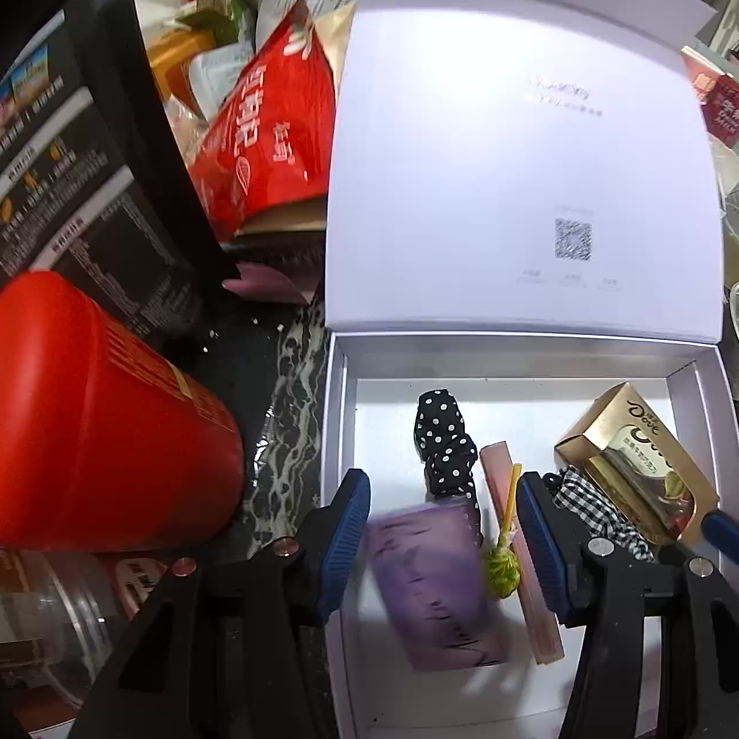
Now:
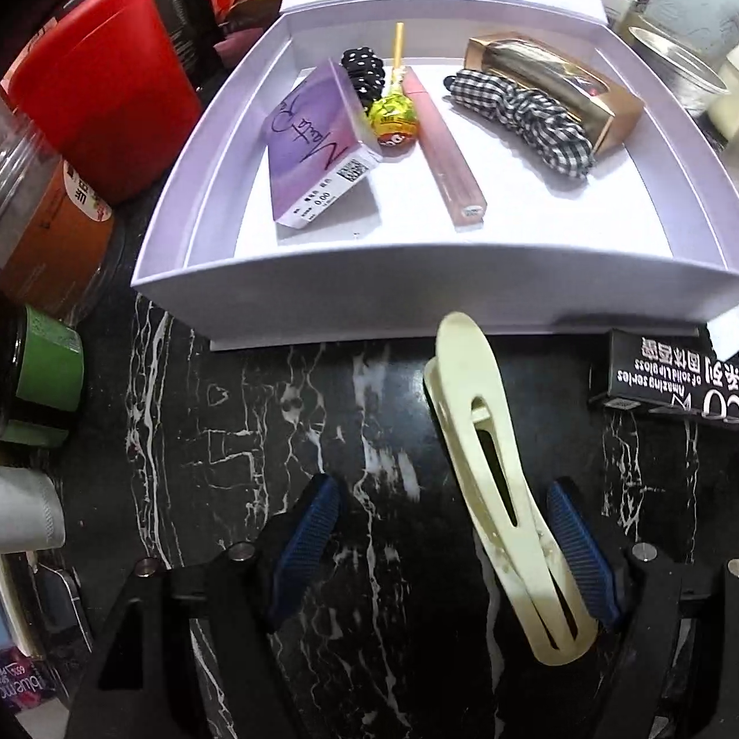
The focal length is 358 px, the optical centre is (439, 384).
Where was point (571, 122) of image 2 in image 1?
hidden
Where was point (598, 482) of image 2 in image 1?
out of view
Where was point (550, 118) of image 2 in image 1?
hidden
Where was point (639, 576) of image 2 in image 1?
on the gripper
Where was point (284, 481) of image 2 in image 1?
out of view
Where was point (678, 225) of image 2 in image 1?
hidden
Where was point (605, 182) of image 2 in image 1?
hidden
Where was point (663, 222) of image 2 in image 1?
hidden
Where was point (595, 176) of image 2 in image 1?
hidden
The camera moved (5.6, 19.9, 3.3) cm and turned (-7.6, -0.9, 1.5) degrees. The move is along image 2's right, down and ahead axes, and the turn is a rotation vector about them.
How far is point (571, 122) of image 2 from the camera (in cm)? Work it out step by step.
Match in image 1: hidden, so can't triangulate
Depth ≈ 12.6 cm
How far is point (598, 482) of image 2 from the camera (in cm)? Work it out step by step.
Match in image 1: out of view, so can't triangulate
Depth ≈ 12.5 cm
